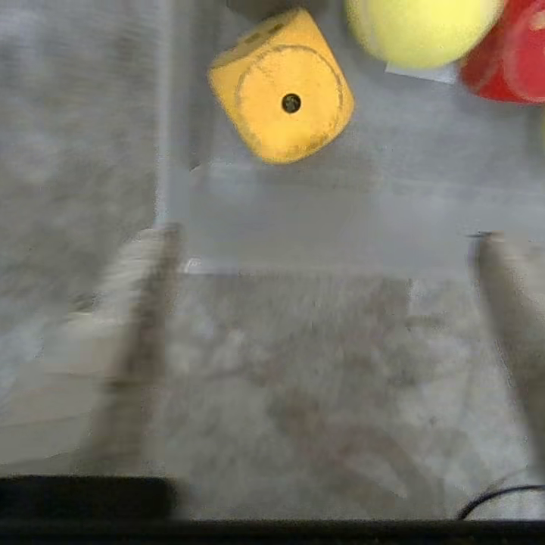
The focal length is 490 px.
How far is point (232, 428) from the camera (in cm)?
38.9
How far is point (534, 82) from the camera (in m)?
0.22
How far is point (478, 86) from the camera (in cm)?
23.5
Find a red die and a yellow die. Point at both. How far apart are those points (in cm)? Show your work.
Red die: pixel (540, 51), depth: about 21.5 cm
Yellow die: pixel (281, 89), depth: about 20.9 cm
Difference in the image plane: about 11.7 cm
Depth difference = 21.5 - 20.9 = 0.6 cm
Distance = sqrt(difference in the image plane^2 + depth difference^2) = sqrt(11.7^2 + 0.6^2) = 11.7 cm
